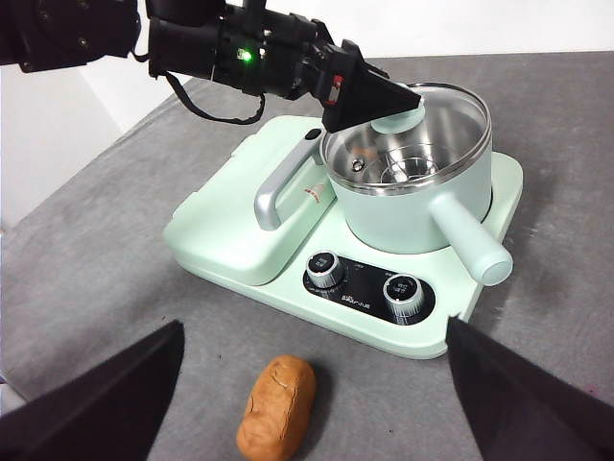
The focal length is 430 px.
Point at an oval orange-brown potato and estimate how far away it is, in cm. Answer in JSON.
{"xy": [279, 406], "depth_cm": 36.4}
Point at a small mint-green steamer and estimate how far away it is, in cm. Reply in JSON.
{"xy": [413, 216], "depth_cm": 38.0}
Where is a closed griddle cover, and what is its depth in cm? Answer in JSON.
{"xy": [231, 226], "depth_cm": 48.5}
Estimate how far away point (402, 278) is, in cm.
38.3
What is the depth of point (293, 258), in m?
0.464
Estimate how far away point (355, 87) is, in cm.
34.5
